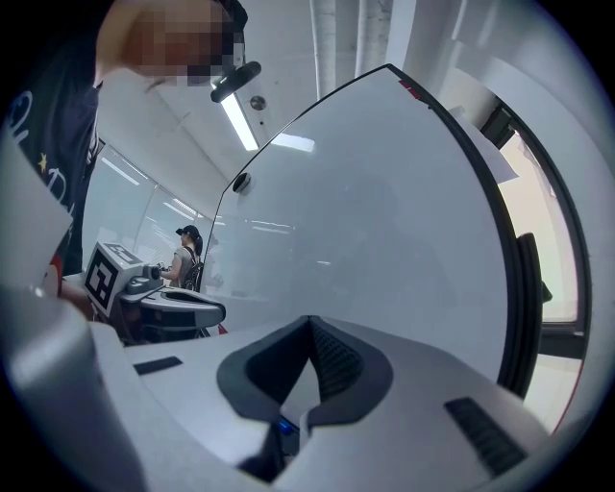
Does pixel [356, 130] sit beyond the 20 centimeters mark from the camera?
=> yes
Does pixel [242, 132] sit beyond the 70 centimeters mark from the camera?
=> yes
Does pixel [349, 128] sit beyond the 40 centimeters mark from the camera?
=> no
